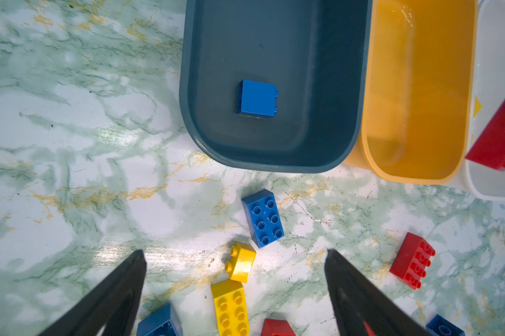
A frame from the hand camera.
On the horizontal axis of the image, the gripper is positioned relative to the blue brick seen at (x=260, y=205) on the left.
the location of the small yellow lego seen at (x=228, y=293) relative to the blue brick seen at (x=260, y=205), in camera left/right, up/down, forward/back: 0.03 m left, 0.08 m down and 0.01 m back
Side of the blue lego seen at (x=258, y=94) the gripper is on (as seen in the image): left
The vertical direction in the image that takes the gripper away from the blue lego seen at (x=258, y=94) is down.
